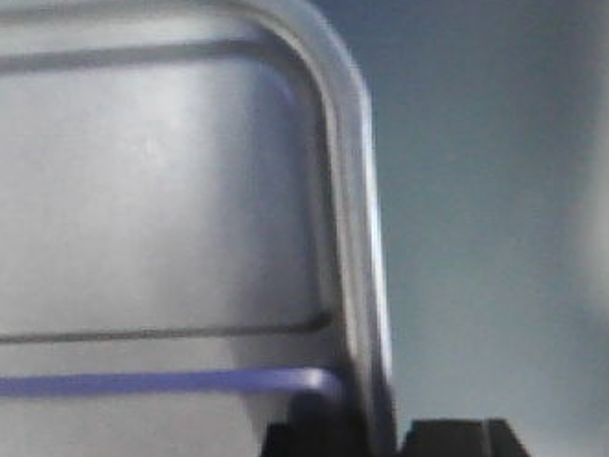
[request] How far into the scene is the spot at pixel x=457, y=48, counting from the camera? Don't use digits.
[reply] fifteen centimetres
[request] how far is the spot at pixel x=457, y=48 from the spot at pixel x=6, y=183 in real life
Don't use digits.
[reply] eight centimetres
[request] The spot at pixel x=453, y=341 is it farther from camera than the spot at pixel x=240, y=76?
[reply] yes
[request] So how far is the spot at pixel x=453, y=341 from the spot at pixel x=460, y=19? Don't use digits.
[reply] six centimetres
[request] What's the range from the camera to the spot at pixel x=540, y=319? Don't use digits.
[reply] sixteen centimetres
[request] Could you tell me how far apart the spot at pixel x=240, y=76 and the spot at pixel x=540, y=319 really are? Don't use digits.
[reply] eight centimetres
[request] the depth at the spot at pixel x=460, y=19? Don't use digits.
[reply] fifteen centimetres
